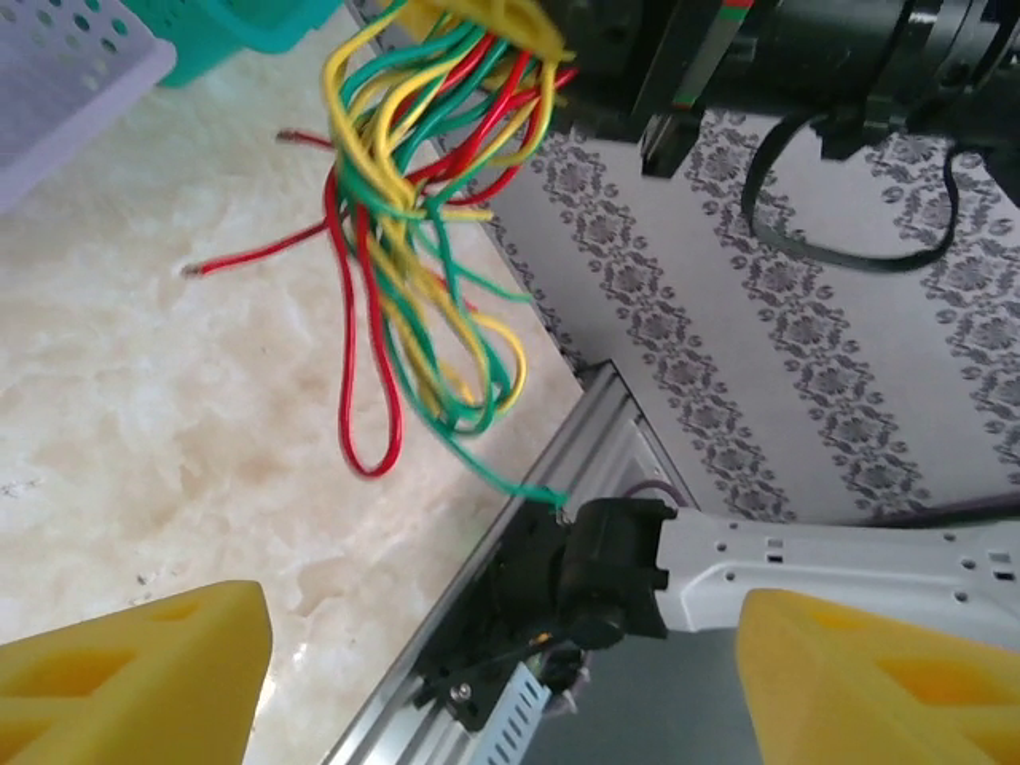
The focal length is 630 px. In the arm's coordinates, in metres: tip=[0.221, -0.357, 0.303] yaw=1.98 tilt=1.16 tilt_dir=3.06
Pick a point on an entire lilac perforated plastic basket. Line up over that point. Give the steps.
Entire lilac perforated plastic basket: at (80, 59)
Going straight down, the gripper lands at: (19, 677)
Error right in the image ≈ -0.075 m (measured parallel to the ground, though from here the point appears right of the landing spot)
Error up in the image ≈ 0.300 m
Image right, in the arm's axes = (cos(yaw), sin(yaw)) = (cos(1.98), sin(1.98)) = (-0.398, 0.917)
Image up, in the arm's axes = (-sin(yaw), cos(yaw)) = (-0.917, -0.398)
Move = error right * image right + error up * image up = -0.075 * (-0.398, 0.917) + 0.300 * (-0.917, -0.398) = (-0.245, -0.188) m
Target = tip + move = (0.221, -0.357) + (-0.245, -0.188) = (-0.024, -0.545) m
Length of the move = sqrt((-0.245)^2 + (-0.188)^2) = 0.309 m
Lined up to begin with (within 0.02 m)? 0.309 >= 0.02, so no
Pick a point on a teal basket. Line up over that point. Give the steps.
Teal basket: at (207, 31)
Going straight down, the gripper lands at: (19, 677)
Error right in the image ≈ -0.033 m (measured parallel to the ground, though from here the point appears right of the landing spot)
Error up in the image ≈ 0.306 m
Image right, in the arm's axes = (cos(yaw), sin(yaw)) = (cos(1.98), sin(1.98)) = (-0.398, 0.917)
Image up, in the arm's axes = (-sin(yaw), cos(yaw)) = (-0.917, -0.398)
Move = error right * image right + error up * image up = -0.033 * (-0.398, 0.917) + 0.306 * (-0.917, -0.398) = (-0.267, -0.152) m
Target = tip + move = (0.221, -0.357) + (-0.267, -0.152) = (-0.046, -0.509) m
Length of the move = sqrt((-0.267)^2 + (-0.152)^2) = 0.307 m
Lined up to begin with (within 0.02 m)? 0.307 >= 0.02, so no
